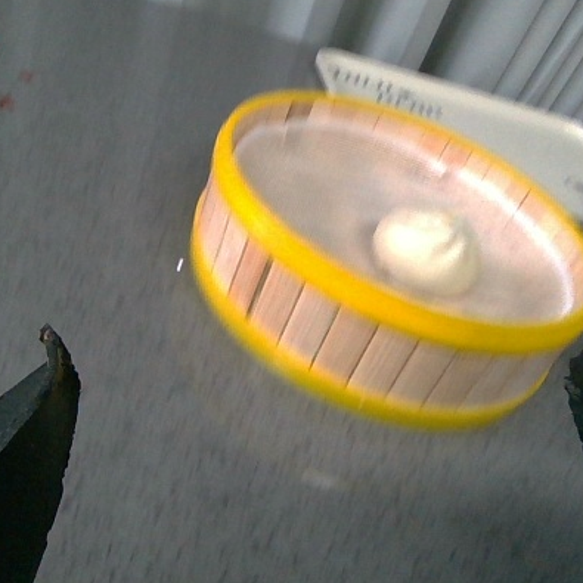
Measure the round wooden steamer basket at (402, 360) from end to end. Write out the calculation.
Physical size ≈ 17.9 cm
Opposite edges: (212, 174), (558, 353)
Size in the image = √((558 - 212)² + (353 - 174)²) = 390 px
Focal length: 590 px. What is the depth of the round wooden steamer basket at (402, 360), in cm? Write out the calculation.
Depth = focal length × physical size / size in the image = 590 × 17.9 / 390 = 27.1 cm
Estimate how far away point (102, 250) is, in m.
0.306
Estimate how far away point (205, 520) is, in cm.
20.7
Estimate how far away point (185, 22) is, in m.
0.662
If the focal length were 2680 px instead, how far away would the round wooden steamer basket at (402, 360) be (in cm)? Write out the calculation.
Depth = focal length × physical size / size in the image = 2680 × 17.9 / 390 = 123.0 cm
